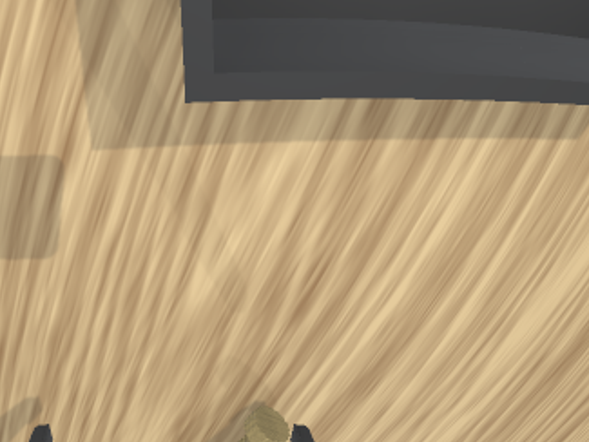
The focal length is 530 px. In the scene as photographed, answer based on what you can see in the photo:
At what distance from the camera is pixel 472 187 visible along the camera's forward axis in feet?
0.441

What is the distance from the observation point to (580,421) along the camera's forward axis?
8.49 inches

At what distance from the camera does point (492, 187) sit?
13.6cm

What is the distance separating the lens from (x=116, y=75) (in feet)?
0.337

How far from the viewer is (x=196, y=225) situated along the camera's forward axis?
125 mm

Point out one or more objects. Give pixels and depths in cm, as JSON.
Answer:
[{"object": "bolt", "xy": [260, 433], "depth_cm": 15.1}]

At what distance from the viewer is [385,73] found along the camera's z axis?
65 mm

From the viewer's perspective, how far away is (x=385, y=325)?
0.153 m
